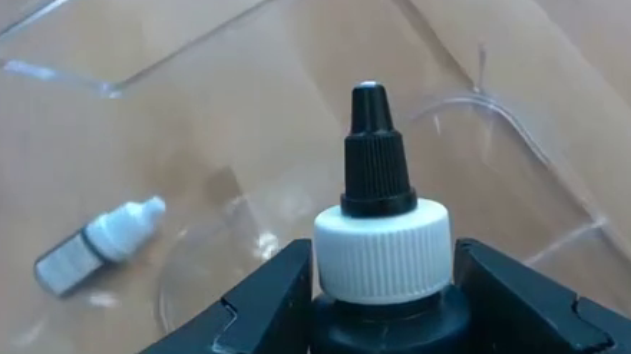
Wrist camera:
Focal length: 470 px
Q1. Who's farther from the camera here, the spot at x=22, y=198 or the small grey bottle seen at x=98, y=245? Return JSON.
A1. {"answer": "spot at x=22, y=198"}

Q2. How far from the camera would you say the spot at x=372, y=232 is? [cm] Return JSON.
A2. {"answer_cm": 8.2}

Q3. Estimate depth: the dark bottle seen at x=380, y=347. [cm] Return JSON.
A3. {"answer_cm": 7.9}

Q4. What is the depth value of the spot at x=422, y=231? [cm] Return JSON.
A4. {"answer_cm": 8.3}

